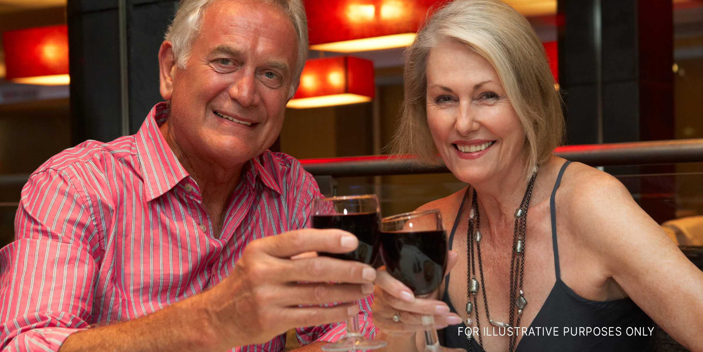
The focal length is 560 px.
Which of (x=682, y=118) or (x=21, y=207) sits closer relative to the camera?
(x=21, y=207)

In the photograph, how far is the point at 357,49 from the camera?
6.49 m

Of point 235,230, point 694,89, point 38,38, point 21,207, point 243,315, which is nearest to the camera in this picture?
point 243,315

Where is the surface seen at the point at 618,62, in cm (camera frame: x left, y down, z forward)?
(-313, -133, 655)

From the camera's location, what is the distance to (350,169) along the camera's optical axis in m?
2.58

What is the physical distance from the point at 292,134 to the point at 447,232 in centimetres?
820

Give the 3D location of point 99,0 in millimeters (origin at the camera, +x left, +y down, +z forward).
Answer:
(1624, -1126, 3594)

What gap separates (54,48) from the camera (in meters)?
5.44

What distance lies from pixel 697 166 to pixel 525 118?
0.99 meters

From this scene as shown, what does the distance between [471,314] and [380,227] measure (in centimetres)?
79

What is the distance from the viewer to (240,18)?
5.24ft

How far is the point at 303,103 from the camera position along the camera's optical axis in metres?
7.55

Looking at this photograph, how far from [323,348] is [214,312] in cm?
22

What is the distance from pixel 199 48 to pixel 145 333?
2.82ft

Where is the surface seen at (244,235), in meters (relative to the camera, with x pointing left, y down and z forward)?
(0.32, 0.18, 1.67)

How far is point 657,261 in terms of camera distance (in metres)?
1.33

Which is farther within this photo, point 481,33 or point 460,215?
point 460,215

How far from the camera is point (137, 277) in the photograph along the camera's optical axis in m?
1.48

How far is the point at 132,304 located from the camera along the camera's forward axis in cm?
148

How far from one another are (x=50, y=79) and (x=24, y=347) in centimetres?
513

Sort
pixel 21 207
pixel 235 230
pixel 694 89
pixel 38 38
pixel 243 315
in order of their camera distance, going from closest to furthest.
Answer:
pixel 243 315
pixel 21 207
pixel 235 230
pixel 38 38
pixel 694 89

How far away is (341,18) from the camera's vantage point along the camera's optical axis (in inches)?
230

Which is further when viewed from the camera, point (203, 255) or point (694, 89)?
point (694, 89)
